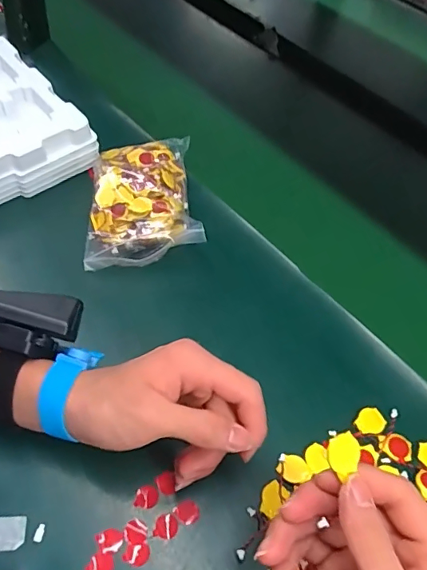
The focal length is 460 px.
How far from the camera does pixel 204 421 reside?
0.879 feet

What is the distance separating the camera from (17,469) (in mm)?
326

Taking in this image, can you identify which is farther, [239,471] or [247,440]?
[239,471]

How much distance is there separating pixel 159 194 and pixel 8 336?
0.216 meters

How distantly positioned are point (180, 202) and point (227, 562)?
310mm

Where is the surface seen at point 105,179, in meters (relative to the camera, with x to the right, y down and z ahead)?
(-0.111, -0.106, 0.457)

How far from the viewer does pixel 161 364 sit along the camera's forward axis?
27.7 cm

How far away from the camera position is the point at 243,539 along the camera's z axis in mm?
321

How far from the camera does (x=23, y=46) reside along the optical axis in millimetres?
608

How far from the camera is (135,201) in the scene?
0.444 meters

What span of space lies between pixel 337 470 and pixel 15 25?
2.078 feet

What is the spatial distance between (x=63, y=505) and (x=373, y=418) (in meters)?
0.244

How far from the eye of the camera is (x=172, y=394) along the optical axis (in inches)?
10.96

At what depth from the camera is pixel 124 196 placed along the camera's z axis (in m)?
0.451

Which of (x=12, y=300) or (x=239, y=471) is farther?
(x=239, y=471)

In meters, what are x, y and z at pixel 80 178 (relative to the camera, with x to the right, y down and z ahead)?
(-0.152, -0.119, 0.509)

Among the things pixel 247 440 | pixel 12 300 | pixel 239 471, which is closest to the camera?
pixel 247 440

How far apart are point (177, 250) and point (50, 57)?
0.376 metres

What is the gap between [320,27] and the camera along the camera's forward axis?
1.051 m

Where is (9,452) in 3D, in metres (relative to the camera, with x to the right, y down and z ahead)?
(-0.152, 0.122, 0.330)

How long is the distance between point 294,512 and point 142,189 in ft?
1.025

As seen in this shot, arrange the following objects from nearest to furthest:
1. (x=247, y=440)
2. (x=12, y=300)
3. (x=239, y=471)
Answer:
(x=247, y=440)
(x=12, y=300)
(x=239, y=471)
